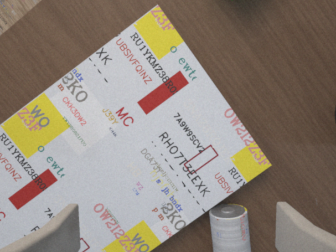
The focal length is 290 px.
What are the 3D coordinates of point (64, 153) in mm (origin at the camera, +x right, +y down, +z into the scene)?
(-88, 23, 247)

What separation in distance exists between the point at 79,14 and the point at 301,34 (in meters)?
0.196

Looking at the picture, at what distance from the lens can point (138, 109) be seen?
24.3 centimetres

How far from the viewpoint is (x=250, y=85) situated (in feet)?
0.842

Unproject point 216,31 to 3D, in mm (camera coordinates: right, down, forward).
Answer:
(42, -83, 252)

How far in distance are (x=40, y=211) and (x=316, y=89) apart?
0.875 feet

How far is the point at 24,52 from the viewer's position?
0.256 meters

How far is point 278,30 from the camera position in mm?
252

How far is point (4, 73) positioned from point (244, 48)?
21.4 centimetres

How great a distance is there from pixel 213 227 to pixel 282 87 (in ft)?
0.454

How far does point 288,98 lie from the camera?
0.844ft

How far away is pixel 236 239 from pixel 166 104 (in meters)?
0.127

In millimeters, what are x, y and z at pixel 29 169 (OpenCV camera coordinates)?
(-119, 38, 249)

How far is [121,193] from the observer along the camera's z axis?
250 millimetres

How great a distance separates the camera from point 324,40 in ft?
0.827

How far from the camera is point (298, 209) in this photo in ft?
0.876

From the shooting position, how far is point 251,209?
0.267 metres
